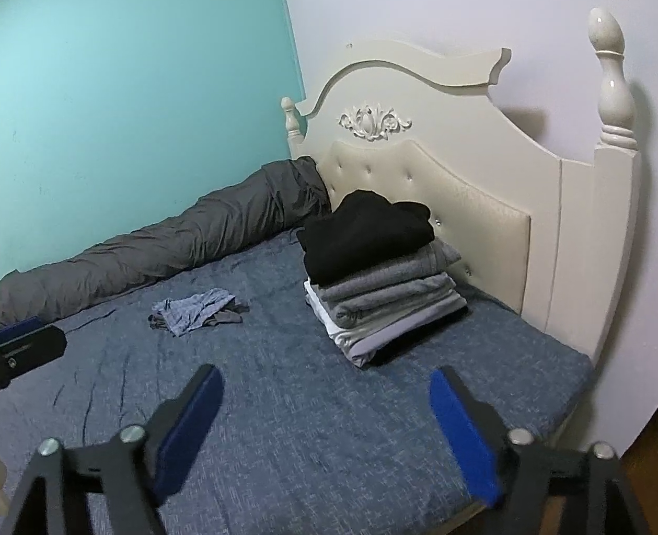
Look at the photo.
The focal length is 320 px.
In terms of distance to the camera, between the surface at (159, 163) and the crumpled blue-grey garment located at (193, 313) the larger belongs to the surface at (159, 163).
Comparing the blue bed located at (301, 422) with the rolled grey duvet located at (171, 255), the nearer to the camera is the blue bed.
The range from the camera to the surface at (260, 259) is 114.4 centimeters.
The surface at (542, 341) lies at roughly 47.8 centimeters from the camera.
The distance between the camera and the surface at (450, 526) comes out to 31.4 centimeters.
